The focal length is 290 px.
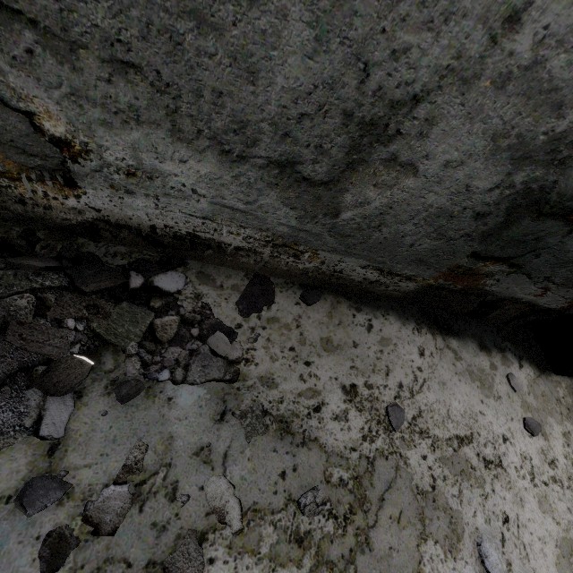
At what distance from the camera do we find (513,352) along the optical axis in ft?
9.61

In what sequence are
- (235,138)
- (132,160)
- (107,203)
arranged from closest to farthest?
1. (235,138)
2. (132,160)
3. (107,203)

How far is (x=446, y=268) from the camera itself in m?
2.29

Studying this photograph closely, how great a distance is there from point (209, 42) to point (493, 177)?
1.56 metres

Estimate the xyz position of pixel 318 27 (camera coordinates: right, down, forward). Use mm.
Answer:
(118, -965, 1066)

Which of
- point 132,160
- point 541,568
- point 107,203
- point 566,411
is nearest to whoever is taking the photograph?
point 132,160

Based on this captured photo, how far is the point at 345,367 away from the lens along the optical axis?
2201 millimetres

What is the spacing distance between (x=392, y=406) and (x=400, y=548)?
79cm

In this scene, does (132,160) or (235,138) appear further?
(132,160)

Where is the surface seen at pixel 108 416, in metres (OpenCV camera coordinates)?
(-0.97, 0.71, 1.57)

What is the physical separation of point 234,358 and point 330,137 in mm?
1458

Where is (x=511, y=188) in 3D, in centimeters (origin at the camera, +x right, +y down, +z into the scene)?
(130, -56, 165)

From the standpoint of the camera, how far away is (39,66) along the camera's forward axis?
118 centimetres

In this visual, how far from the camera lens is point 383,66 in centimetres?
117

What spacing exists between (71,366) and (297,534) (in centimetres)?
153

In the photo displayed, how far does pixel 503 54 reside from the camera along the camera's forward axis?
1126 millimetres

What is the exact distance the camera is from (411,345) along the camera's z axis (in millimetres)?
2535

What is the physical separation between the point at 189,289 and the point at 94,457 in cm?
110

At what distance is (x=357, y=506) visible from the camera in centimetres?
174

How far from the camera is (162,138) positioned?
4.69 feet

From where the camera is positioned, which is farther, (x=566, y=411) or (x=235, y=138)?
(x=566, y=411)

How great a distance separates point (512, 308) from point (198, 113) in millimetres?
3197

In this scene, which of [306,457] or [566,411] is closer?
[306,457]
